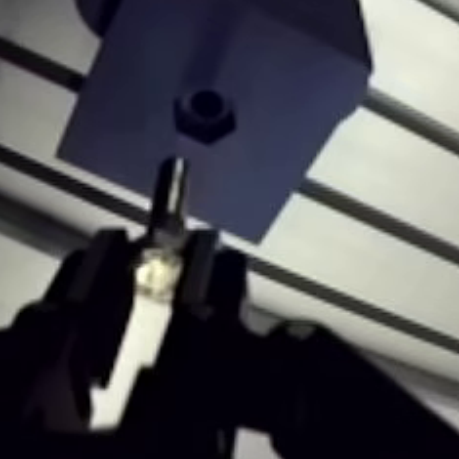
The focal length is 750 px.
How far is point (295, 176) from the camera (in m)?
0.236
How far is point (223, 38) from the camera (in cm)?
21.1
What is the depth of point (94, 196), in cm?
33.3
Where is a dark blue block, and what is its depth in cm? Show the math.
Position in the image: (235, 28)
Opposite edges: (106, 24), (333, 129)
Apparent size = √((333 − 106)² + (129 − 24)²) = 250 px
Real size ≈ 7.4 cm
Depth = focal length × real size / apparent size = 750 × 7.4 / 250 = 22.2 cm
